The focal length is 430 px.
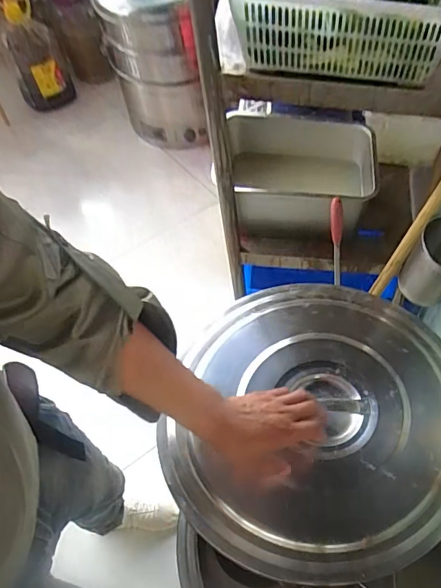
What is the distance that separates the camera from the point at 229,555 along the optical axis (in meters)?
0.483

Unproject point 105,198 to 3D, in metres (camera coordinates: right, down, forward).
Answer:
(-0.493, -0.351, 2.390)

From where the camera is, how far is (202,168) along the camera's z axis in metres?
2.123

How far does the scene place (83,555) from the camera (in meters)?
1.111

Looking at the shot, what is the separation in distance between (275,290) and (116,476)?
0.481 metres

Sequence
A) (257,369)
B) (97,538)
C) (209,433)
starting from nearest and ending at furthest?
(209,433)
(257,369)
(97,538)

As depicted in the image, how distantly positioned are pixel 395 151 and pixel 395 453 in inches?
36.88

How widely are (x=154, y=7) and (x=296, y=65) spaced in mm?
1190

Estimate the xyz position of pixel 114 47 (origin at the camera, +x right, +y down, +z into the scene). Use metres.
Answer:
(-0.347, -0.827, 2.110)

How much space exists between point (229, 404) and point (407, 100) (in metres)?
0.632

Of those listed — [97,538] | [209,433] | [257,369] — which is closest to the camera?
[209,433]

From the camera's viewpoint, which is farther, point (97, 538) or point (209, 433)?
point (97, 538)

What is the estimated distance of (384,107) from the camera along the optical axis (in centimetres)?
81.3

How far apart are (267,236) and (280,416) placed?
740 mm

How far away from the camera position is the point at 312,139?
3.974ft

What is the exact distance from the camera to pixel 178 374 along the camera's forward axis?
0.481m

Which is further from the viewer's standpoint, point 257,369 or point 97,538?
point 97,538

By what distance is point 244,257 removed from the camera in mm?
1174

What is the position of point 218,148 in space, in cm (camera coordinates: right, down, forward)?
(1.4, -24.9, 99.8)

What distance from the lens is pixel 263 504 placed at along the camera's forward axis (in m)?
0.506

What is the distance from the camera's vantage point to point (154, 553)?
1.132m

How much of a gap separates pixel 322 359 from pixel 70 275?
0.359 meters
